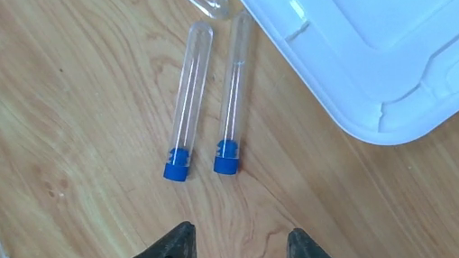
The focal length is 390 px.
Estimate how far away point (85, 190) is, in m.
0.233
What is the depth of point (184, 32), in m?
0.207
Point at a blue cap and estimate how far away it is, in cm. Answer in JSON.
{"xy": [226, 164], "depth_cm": 20.5}
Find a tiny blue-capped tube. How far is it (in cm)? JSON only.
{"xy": [199, 33], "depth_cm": 20.3}
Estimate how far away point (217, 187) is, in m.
0.220
